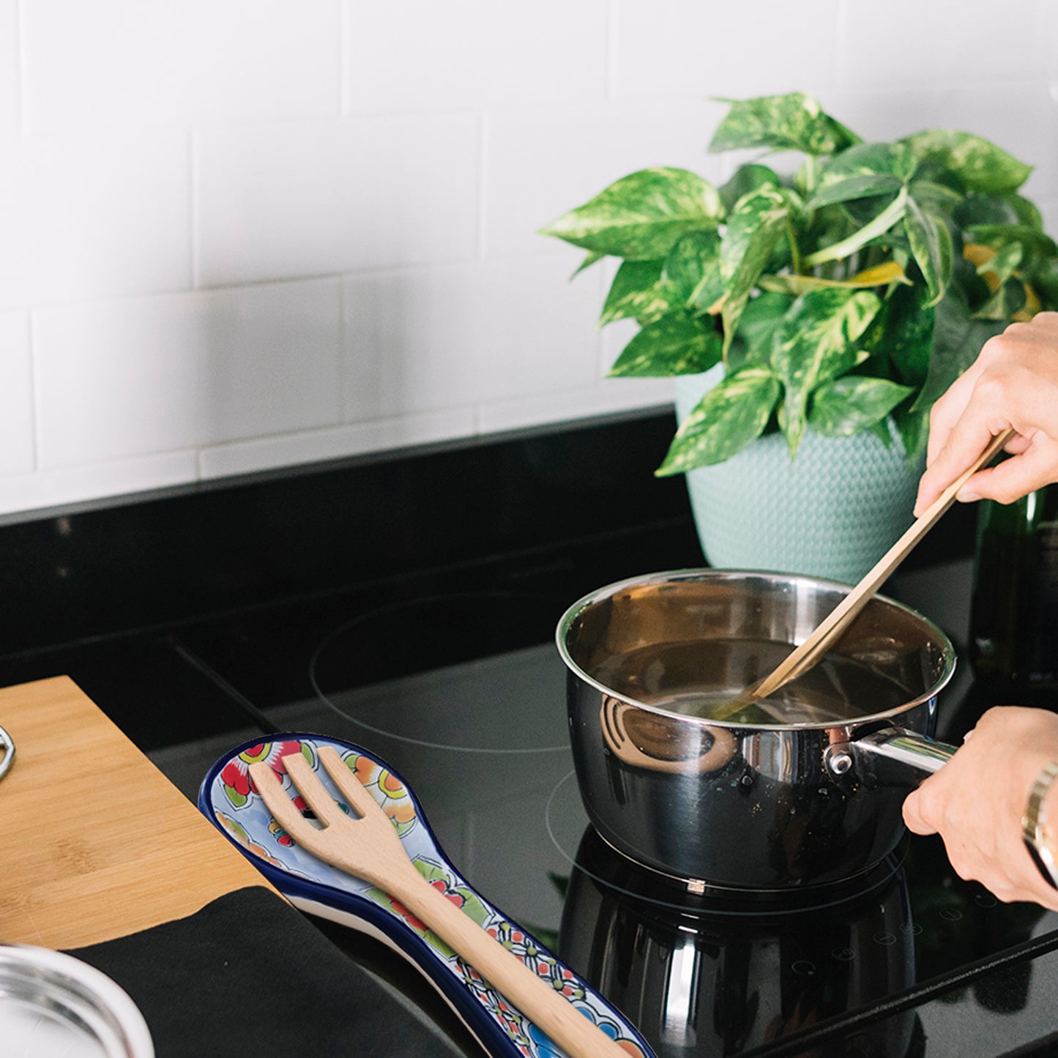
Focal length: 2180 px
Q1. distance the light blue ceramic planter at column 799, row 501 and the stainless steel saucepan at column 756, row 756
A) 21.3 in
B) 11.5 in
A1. B

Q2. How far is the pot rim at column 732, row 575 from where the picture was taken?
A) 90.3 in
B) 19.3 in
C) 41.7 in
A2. C

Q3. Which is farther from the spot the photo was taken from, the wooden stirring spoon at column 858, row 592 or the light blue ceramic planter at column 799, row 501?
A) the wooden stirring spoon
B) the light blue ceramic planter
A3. B

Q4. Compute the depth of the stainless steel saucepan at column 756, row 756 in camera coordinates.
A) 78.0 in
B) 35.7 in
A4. B

